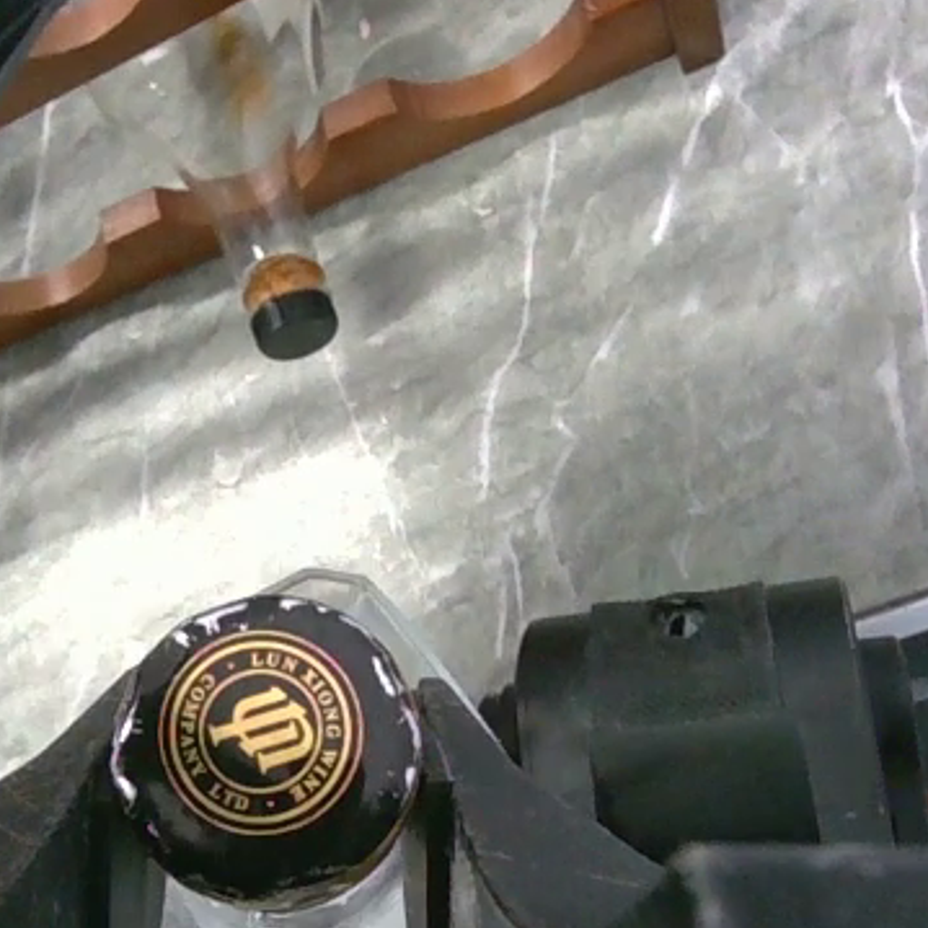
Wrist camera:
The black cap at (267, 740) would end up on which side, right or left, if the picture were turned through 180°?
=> Right.
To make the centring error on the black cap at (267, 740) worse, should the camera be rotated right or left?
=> Right.
